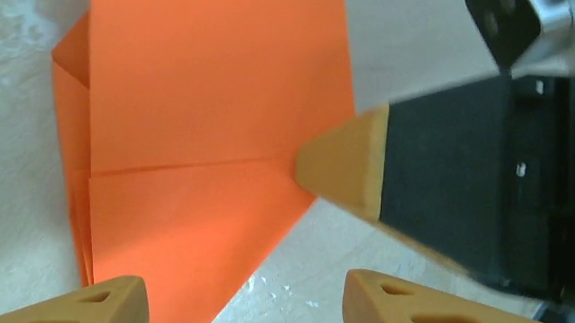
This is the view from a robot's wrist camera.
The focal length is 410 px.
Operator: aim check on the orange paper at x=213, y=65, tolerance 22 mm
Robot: no
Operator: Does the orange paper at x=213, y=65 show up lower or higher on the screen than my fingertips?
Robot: higher
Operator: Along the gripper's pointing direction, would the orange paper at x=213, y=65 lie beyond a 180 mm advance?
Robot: no
